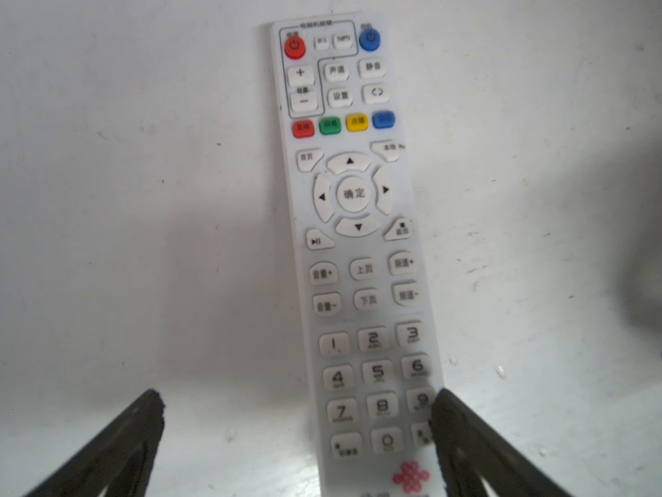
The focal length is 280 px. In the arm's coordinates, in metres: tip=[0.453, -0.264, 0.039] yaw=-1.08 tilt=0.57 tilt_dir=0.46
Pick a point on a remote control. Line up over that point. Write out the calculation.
Remote control: at (374, 373)
Spot straight below the gripper: (290, 376)
Error right in the image ≈ 0.030 m
Error up in the image ≈ 0.008 m
Image right, in the arm's axes = (cos(yaw), sin(yaw)) = (cos(-1.08), sin(-1.08)) = (0.471, -0.882)
Image up, in the arm's axes = (-sin(yaw), cos(yaw)) = (0.882, 0.471)
Move = error right × image right + error up × image up = 0.030 × (0.471, -0.882) + 0.008 × (0.882, 0.471) = (0.021, -0.023) m
Target = tip + move = (0.453, -0.264) + (0.021, -0.023) = (0.474, -0.287) m
Length of the move = √(0.021² + (-0.023)²) = 0.031 m
Already lined up (within 0.02 m)? 0.031 ≥ 0.02, so no
